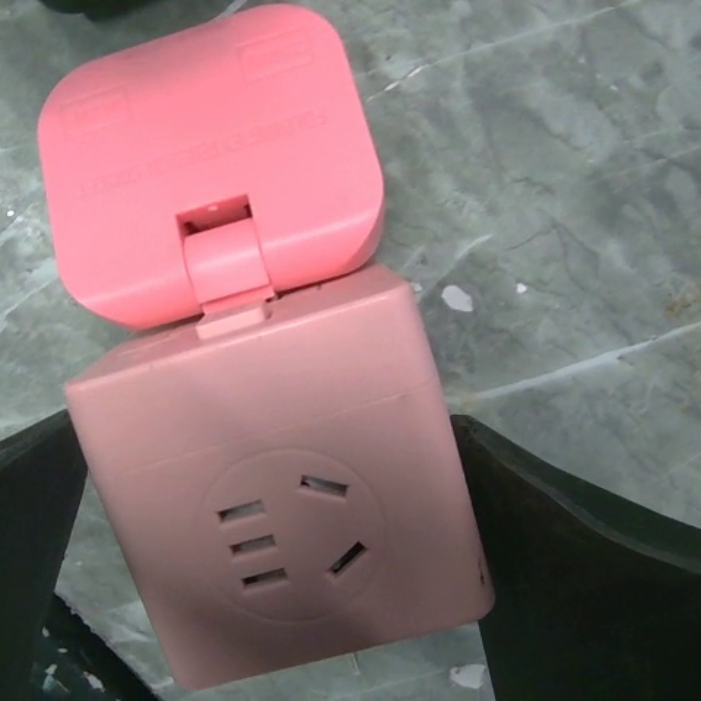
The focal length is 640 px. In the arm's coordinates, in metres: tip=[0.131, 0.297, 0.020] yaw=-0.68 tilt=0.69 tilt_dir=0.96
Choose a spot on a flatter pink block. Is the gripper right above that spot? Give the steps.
Flatter pink block: at (265, 431)
Where the gripper would land: (263, 427)
Offset right in the picture: about 0.005 m
Offset up in the picture: about 0.014 m
Picture right, in the arm's axes = (cos(yaw), sin(yaw)) = (cos(-0.68), sin(-0.68)) = (0.778, -0.629)
Picture up, in the arm's axes = (-sin(yaw), cos(yaw)) = (0.629, 0.778)
Move = offset right * picture right + offset up * picture up = 0.005 * (0.778, -0.629) + 0.014 * (0.629, 0.778) = (0.013, 0.008) m
New position = tip + move = (0.131, 0.297) + (0.013, 0.008) = (0.144, 0.305) m
Distance to move = sqrt(0.013^2 + 0.008^2) = 0.015 m
Lined up (within 0.02 m)? 0.015 < 0.02, so yes
